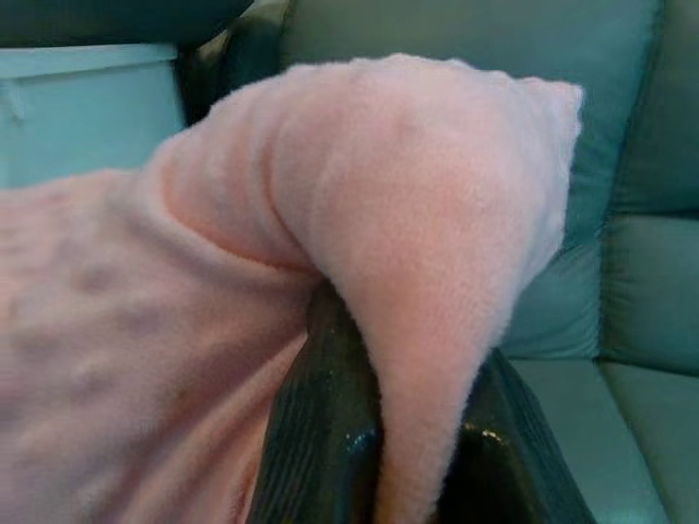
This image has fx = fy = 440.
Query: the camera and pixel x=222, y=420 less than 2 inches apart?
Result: No.
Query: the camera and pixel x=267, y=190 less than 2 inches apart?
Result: No.
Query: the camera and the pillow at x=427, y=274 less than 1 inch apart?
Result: No.
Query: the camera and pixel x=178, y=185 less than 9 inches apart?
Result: Yes.
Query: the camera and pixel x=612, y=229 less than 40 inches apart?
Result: Yes.
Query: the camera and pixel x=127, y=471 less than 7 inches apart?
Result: Yes.
